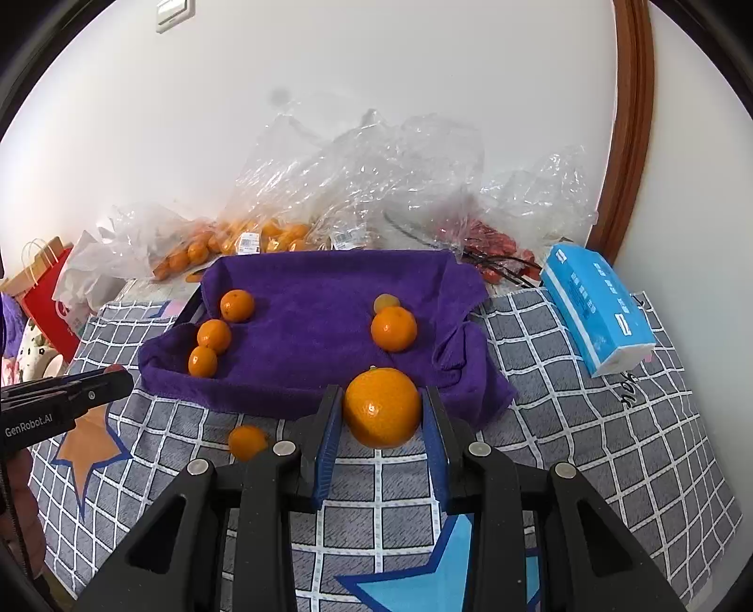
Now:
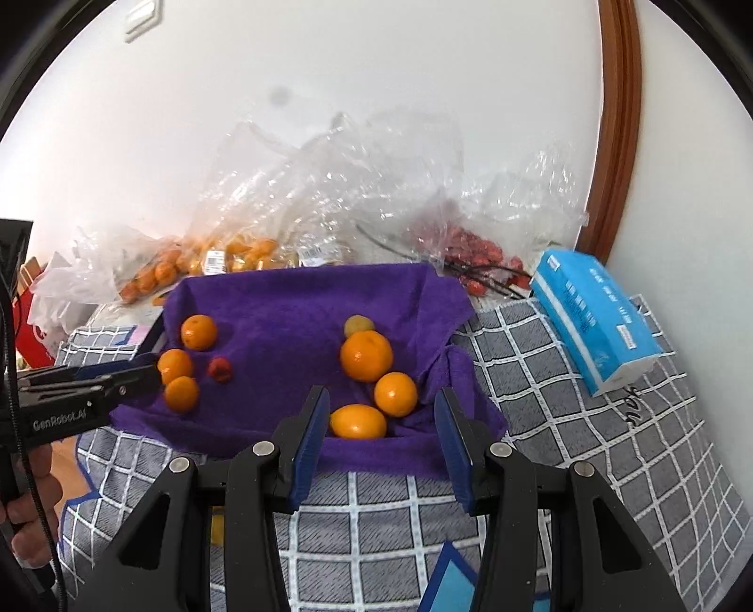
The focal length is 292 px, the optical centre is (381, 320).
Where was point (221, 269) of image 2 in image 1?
[255, 250]
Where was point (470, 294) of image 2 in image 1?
[485, 280]
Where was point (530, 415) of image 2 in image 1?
[534, 388]
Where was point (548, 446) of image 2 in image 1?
[550, 416]
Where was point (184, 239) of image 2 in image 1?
[217, 221]
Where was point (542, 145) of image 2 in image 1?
[557, 147]
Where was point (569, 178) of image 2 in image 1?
[580, 180]
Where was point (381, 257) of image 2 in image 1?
[406, 244]
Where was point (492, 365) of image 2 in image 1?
[502, 343]
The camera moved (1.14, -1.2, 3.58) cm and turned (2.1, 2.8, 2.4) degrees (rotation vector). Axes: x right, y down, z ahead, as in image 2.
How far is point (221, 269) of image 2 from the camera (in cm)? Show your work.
In image 1: (255, 250)
Lens distortion: too large to triangulate
Depth ≈ 35.9 cm
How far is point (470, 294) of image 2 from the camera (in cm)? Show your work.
In image 1: (485, 280)
Lens distortion: small
Corrected for the turn = (485, 280) rotated by (-2.1, -2.8, -2.4) degrees = (467, 287)
Parallax in y = 287 − 294 = -7 px, too small to triangulate
Depth ≈ 33.2 cm
